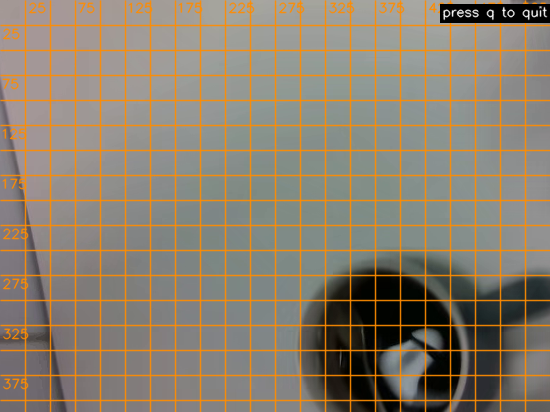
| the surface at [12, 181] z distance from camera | 514 millimetres |
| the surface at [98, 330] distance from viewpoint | 441 millimetres |
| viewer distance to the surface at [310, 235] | 365 millimetres |
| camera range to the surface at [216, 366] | 382 millimetres |
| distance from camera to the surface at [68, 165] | 492 millimetres |
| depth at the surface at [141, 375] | 412 millimetres |
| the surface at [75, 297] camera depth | 460 millimetres |
